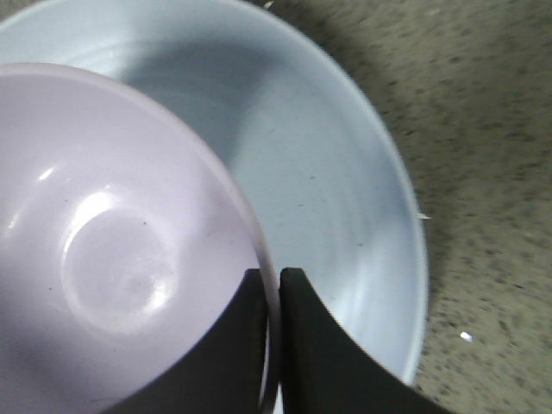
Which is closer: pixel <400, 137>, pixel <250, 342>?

Closer: pixel <250, 342>

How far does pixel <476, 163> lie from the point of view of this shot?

It's about 6.8 inches away.

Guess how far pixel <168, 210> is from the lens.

Roughly 6.0 inches from the viewpoint.

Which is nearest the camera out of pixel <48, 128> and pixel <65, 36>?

That's pixel <48, 128>.

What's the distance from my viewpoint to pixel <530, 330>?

Approximately 6.7 inches.

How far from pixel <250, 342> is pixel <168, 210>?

Estimated: 3.3 inches.

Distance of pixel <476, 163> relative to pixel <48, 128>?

6.2 inches

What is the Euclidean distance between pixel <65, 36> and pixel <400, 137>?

About 5.6 inches, straight-line.

